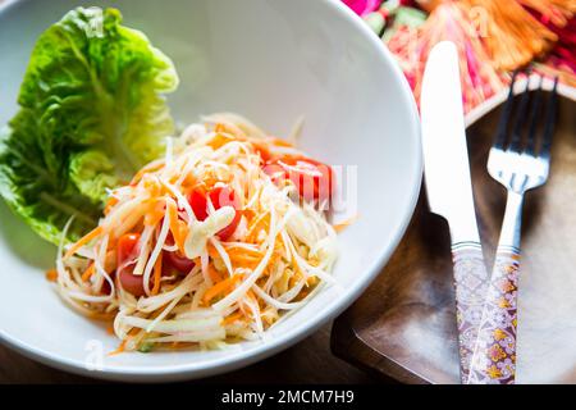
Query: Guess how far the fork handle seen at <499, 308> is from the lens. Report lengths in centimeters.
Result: 52.4
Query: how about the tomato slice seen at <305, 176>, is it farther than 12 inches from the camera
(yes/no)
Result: yes
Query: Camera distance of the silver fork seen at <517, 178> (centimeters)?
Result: 57.9
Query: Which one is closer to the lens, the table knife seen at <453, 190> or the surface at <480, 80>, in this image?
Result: table knife seen at <453, 190>
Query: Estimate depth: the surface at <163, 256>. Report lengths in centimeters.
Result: 53.9
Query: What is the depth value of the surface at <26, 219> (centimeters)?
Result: 57.0
